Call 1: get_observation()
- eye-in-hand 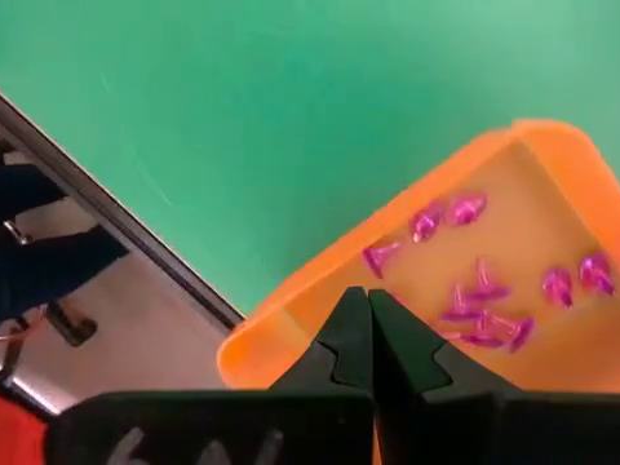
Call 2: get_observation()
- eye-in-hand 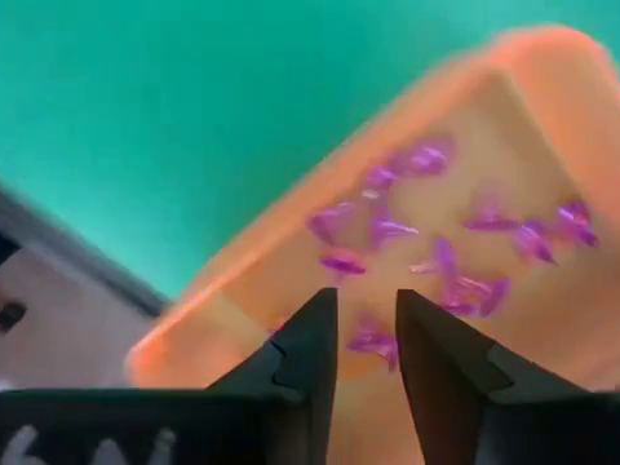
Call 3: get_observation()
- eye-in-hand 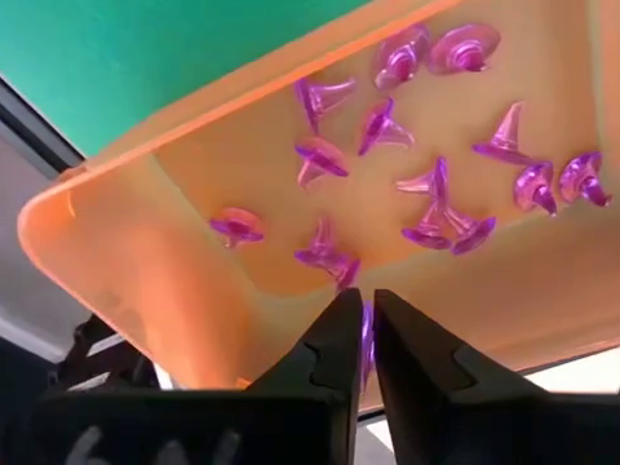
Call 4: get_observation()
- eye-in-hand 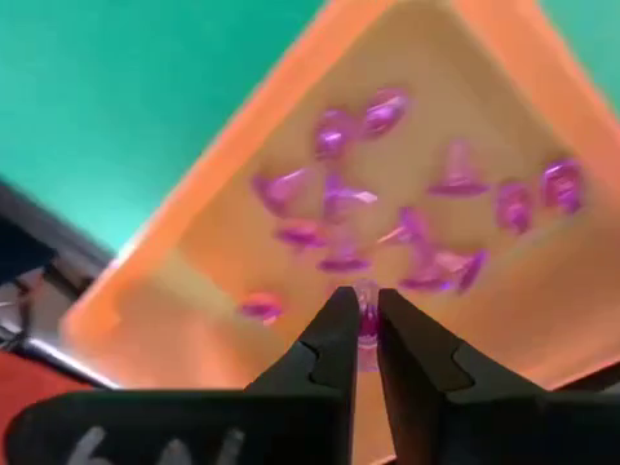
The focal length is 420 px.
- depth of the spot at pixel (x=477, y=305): 0.19 m.
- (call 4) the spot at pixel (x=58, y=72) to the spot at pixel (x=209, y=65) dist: 0.07 m.
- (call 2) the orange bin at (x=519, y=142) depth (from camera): 0.17 m.
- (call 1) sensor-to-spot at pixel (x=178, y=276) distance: 0.27 m.
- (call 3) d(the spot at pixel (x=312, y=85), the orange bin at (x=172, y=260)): 0.09 m.
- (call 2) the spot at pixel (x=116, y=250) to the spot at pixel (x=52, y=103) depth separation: 0.03 m.
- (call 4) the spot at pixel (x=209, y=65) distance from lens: 0.17 m.
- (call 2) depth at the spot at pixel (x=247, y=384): 0.06 m.
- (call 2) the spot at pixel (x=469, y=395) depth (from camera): 0.06 m.
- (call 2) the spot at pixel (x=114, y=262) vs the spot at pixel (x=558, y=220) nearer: The spot at pixel (x=558, y=220).
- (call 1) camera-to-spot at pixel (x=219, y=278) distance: 0.26 m.
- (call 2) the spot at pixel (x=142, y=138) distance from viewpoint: 0.18 m.
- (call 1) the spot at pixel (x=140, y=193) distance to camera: 0.25 m.
